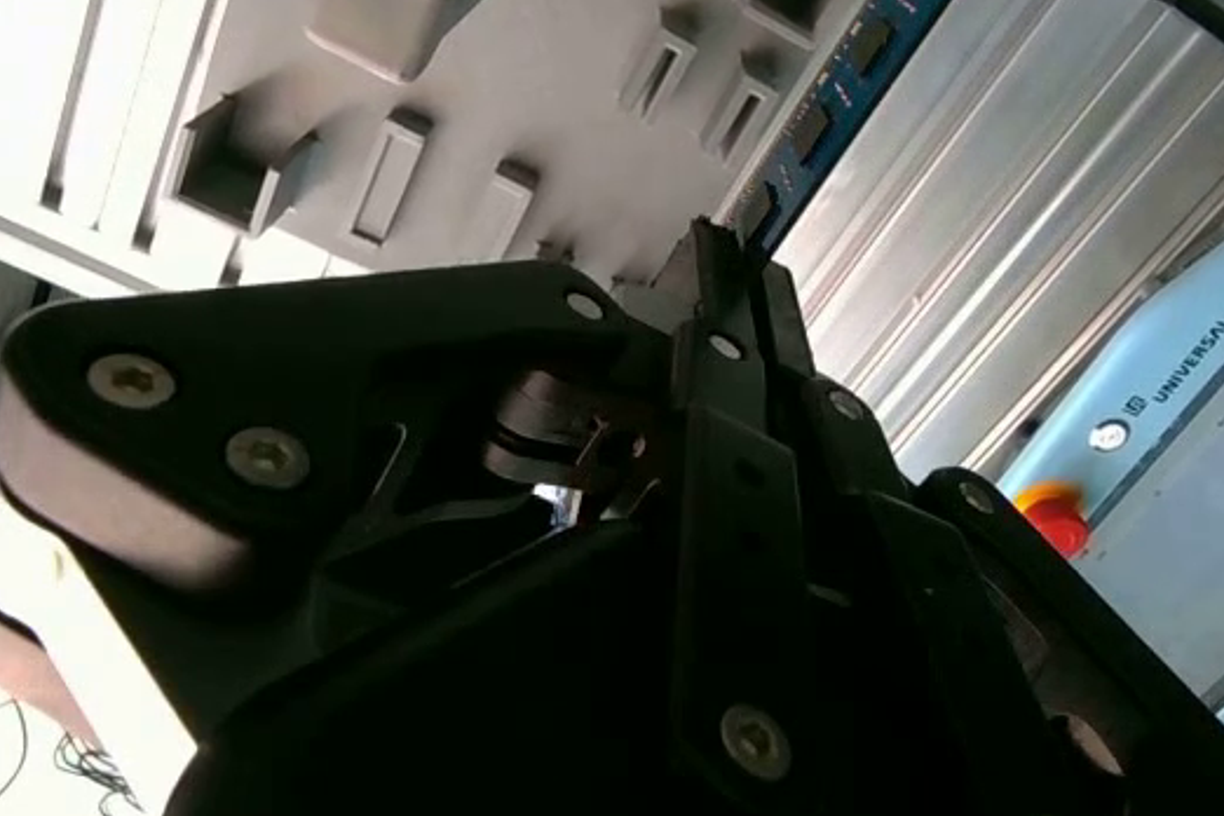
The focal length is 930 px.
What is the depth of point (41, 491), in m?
0.07
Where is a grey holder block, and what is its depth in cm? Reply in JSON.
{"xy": [221, 181], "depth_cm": 37.3}
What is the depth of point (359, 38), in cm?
22.5
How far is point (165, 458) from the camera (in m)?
0.07
